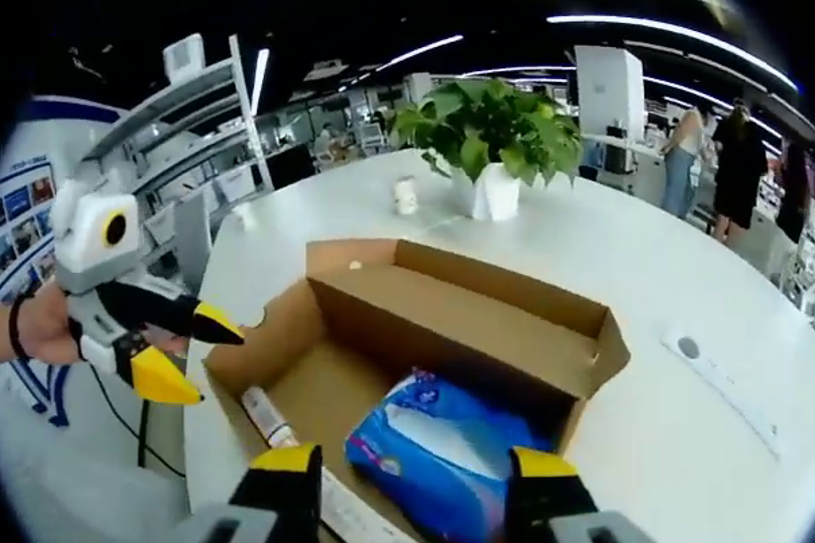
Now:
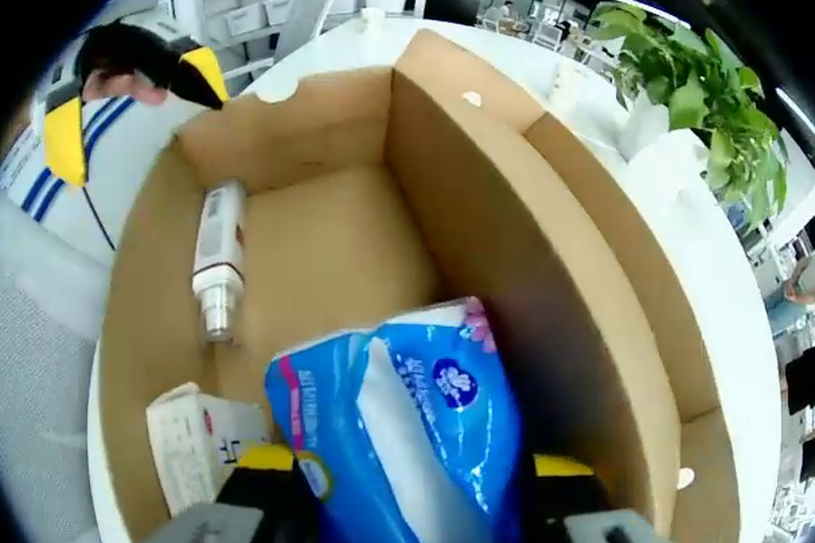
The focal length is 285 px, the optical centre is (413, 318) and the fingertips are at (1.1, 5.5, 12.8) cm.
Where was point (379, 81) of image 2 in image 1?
[304, 289]
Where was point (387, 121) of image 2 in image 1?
[320, 308]
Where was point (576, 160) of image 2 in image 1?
[432, 260]
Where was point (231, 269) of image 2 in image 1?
[288, 426]
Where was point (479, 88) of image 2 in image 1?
[355, 256]
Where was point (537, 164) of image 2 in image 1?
[412, 281]
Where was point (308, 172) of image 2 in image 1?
[291, 360]
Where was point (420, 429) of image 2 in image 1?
[425, 417]
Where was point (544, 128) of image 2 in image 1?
[404, 251]
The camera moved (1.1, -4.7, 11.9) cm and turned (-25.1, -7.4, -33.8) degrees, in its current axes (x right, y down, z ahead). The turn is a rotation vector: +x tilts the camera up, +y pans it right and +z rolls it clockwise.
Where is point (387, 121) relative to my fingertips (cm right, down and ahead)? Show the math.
Same point in image 1: (320, 308)
Lens distortion: too large to triangulate
Estimated depth ≈ 16.9 cm
Right of the camera ≈ -1.8 cm
Down from the camera ≈ -14.2 cm
Offset = (right, down, depth) − fingertips = (-1.8, -14.2, 16.9) − (1.1, 5.5, 12.8) = (-2.9, -19.7, 4.1) cm
Would closing now pinch that exact spot? no
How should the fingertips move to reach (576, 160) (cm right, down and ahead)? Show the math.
Same point in image 1: (432, 260)
Lens distortion: too large to triangulate
Estimated depth ≈ 18.5 cm
Right of the camera ≈ 13.9 cm
Down from the camera ≈ -13.4 cm
Offset = (right, down, depth) − fingertips = (13.9, -13.4, 18.5) − (1.1, 5.5, 12.8) = (12.8, -18.9, 5.7) cm
Would closing now pinch that exact spot? no
